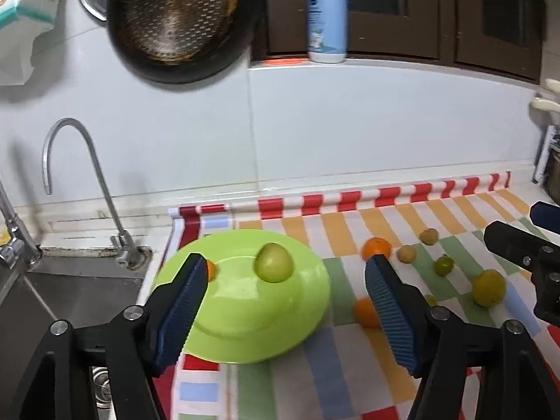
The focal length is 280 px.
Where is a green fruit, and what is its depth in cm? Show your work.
Pixel: (274, 262)
Edge pixels: (256, 255), (292, 273)
Apparent size = √((292 - 256)² + (273 - 255)²) = 40 px
Actual size ≈ 5.1 cm
Distance = focal length · actual size / apparent size = 280 · 5.1 / 40 = 35.7 cm
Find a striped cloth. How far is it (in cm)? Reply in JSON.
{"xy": [335, 368], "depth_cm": 23.6}
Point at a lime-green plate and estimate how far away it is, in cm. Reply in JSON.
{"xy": [245, 332], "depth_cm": 27.3}
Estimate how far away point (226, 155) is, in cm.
43.5
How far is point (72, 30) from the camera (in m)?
0.290
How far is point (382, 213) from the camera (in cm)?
46.8
